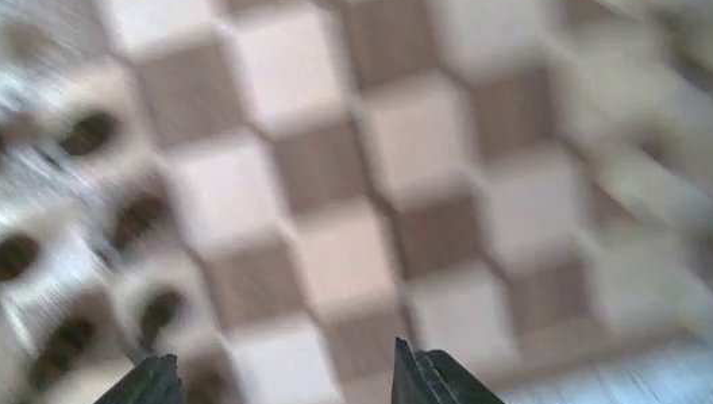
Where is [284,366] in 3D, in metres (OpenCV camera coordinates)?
(-0.024, 0.053, 0.188)

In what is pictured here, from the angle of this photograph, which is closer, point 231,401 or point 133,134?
point 133,134

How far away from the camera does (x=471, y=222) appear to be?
0.18 meters

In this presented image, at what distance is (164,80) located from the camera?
155mm

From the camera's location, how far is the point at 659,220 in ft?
0.62

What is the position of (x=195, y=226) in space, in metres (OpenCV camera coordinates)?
(-0.048, 0.007, 0.169)

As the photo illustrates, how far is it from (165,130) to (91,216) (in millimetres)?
35

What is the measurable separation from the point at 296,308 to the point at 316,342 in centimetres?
1.4

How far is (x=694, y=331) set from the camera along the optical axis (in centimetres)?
20.5

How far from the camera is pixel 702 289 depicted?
0.657 feet

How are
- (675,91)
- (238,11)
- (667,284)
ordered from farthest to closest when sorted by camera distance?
1. (667,284)
2. (675,91)
3. (238,11)

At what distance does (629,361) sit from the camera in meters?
0.20

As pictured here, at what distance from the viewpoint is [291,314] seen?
18.2 centimetres

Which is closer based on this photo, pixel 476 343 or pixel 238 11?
pixel 238 11

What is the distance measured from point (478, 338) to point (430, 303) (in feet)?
0.07

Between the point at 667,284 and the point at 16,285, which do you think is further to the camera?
the point at 667,284

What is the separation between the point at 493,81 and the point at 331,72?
4.6 cm

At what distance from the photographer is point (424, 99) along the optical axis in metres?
0.17

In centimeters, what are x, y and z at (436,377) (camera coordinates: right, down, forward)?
(1.1, 2.5, 8.5)

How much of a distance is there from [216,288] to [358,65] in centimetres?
7.9

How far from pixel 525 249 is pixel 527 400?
0.264 ft

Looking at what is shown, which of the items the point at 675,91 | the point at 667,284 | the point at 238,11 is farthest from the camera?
the point at 667,284

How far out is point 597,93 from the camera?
0.17 meters
